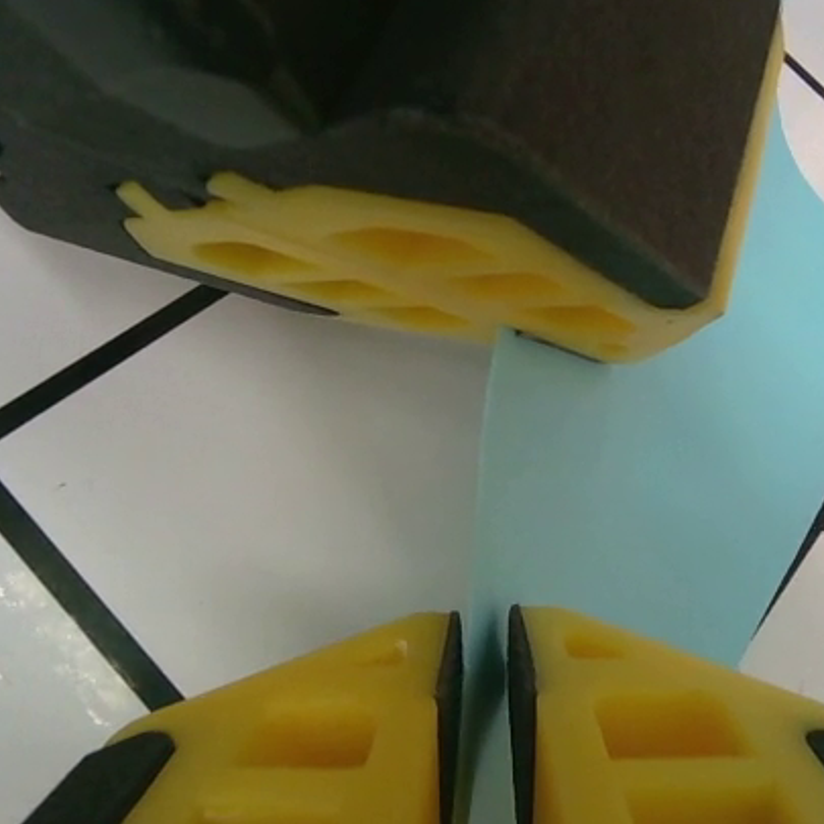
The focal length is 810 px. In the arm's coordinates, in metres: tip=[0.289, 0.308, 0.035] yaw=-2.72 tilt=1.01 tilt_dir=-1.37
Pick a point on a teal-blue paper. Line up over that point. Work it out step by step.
Teal-blue paper: at (656, 489)
Where the gripper would land: (430, 681)
Offset right in the picture ≈ 0.033 m
Offset up in the picture ≈ 0.028 m
Picture right, in the arm's axes = (cos(yaw), sin(yaw)) = (cos(-2.72), sin(-2.72)) = (-0.912, -0.409)
Picture up, in the arm's axes = (-sin(yaw), cos(yaw)) = (0.409, -0.912)
Move = offset right × picture right + offset up × picture up = 0.033 × (-0.912, -0.409) + 0.028 × (0.409, -0.912) = (-0.019, -0.039) m
Goal = tip + move = (0.289, 0.308) + (-0.019, -0.039) = (0.270, 0.269) m
Length of the move = √((-0.019)² + (-0.039)²) = 0.043 m
Lined up before the move (within 0.02 m)? 0.043 ≥ 0.02, so no
